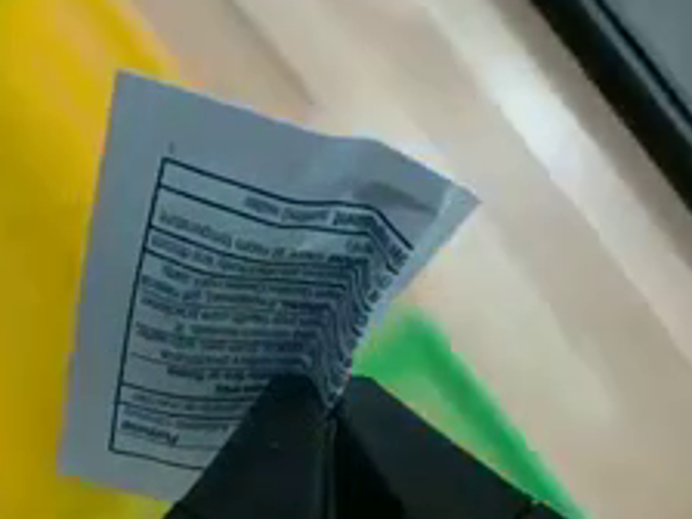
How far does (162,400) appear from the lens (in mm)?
110

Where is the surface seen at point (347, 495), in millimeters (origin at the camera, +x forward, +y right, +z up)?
(91, 0, -21)

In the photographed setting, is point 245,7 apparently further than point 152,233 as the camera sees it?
Yes

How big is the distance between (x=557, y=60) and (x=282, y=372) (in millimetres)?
353

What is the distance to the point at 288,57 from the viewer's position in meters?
0.37

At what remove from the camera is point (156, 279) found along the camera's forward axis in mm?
104

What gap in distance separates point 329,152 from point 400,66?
0.987 feet

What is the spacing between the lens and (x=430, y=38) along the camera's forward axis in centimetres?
40.7

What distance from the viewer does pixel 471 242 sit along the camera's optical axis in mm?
375

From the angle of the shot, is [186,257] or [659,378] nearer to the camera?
[186,257]

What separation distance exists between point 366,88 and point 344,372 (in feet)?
0.93

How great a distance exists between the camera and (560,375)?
0.37m

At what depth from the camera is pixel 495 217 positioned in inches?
15.17

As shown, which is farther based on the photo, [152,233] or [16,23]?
[16,23]

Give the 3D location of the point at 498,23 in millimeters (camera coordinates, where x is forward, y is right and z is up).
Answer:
(428, 62, 98)

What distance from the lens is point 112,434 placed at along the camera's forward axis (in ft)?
0.37

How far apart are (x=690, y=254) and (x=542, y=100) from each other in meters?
0.09

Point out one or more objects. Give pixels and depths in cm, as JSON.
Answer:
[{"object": "small white sachet", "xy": [239, 288], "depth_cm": 10.5}]
